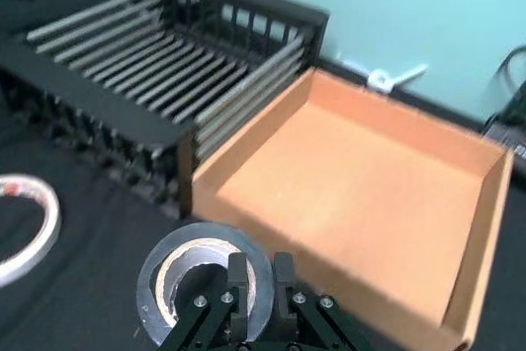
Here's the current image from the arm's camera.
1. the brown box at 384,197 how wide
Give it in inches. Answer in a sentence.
Side to side, the width of the brown box at 384,197 is about 8.0in.
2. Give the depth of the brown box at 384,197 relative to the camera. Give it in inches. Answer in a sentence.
The distance from the camera to the brown box at 384,197 is 13.2in.
